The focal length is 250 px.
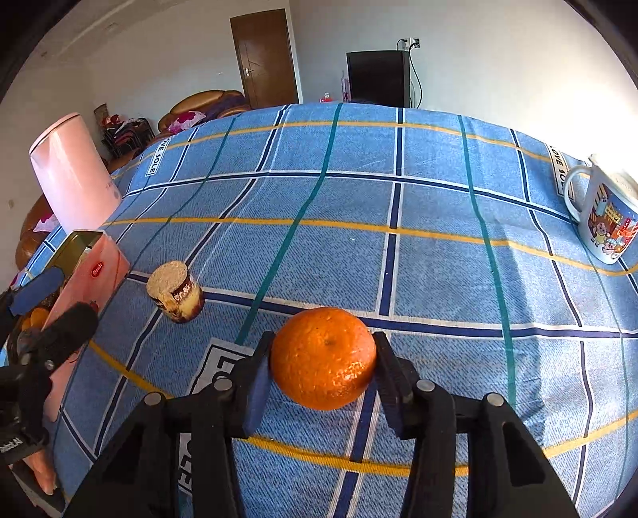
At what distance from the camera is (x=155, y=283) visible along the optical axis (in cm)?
13.4

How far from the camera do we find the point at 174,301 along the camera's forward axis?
13.2 cm

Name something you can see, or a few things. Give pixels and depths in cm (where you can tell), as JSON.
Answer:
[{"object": "orange", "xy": [323, 359], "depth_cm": 8.9}, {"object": "tin", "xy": [100, 271]}]

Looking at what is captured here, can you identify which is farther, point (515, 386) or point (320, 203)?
point (320, 203)

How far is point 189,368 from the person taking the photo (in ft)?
0.403

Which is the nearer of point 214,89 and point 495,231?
point 495,231

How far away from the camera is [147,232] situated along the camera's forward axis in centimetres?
22.6

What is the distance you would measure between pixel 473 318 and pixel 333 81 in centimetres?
301.3

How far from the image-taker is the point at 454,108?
3.124ft

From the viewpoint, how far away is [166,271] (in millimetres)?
141

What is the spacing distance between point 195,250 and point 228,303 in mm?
74

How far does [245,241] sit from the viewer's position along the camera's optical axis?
190mm

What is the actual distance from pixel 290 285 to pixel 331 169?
0.477 feet

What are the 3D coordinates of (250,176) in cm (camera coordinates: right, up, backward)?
(-8.3, 11.4, -25.9)

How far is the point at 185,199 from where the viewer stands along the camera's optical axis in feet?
0.853

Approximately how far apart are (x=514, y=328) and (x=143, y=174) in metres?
0.527

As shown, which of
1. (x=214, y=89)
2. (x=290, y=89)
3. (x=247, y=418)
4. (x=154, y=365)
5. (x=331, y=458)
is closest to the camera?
(x=247, y=418)

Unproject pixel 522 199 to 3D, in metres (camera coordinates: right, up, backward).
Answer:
(0.221, 0.082, -0.192)
